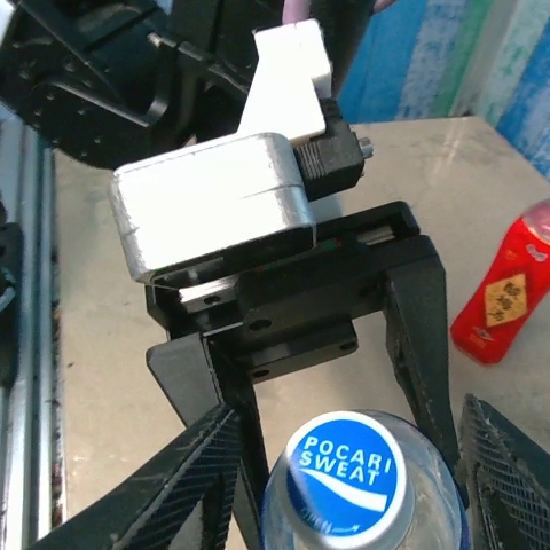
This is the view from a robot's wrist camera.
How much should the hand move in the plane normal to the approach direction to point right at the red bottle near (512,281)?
0.142 m right, then 0.114 m down

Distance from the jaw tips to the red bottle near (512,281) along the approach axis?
0.274 m

